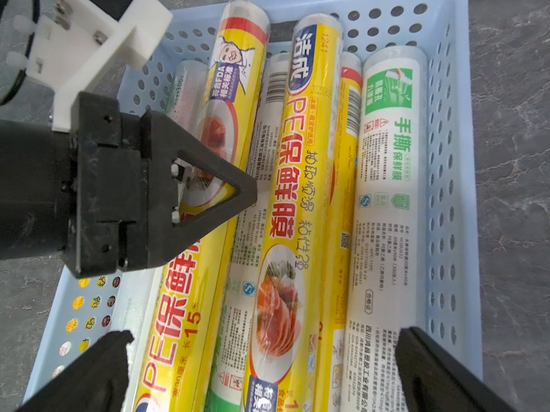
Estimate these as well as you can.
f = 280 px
Operator: Lateral shift needed to align the end effector with the green label seen at x=389, y=86 in mm? Positive means right.
Robot: 94
Operator: Robot, how far are your fingertips from the basket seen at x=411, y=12 in mm?
Robot: 228
Operator: In the approach direction, what's the distance between the fingertips and the green label seen at x=389, y=86 in mm?
Robot: 158
